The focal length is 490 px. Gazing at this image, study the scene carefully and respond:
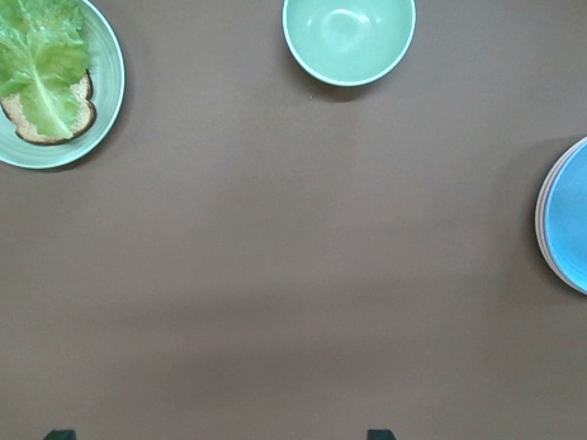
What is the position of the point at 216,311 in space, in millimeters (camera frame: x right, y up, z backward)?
(-92, -108, -572)

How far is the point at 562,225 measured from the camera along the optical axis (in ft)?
1.923

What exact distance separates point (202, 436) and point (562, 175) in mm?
521

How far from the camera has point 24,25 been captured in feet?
1.689

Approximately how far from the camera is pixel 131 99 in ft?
1.814

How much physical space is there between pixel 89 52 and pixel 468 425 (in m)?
0.625

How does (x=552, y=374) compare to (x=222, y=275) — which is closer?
(x=222, y=275)

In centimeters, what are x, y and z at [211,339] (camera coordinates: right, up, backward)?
(-9.9, -14.2, -57.3)

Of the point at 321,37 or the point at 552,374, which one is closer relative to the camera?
the point at 321,37

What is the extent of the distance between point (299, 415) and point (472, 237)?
0.295 metres

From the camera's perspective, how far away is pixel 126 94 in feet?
1.813

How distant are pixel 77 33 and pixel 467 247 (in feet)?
1.636

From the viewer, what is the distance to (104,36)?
1.759 feet

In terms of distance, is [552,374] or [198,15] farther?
[552,374]

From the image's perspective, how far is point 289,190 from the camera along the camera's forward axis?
1.875 feet

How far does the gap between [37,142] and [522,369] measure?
2.064 ft

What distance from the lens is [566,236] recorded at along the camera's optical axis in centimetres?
58.7

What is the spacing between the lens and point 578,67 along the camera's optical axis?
0.589 metres

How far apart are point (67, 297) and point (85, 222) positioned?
0.304 feet

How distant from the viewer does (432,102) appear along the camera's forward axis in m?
0.578

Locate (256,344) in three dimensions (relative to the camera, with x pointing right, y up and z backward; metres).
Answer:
(-0.044, -0.149, -0.577)
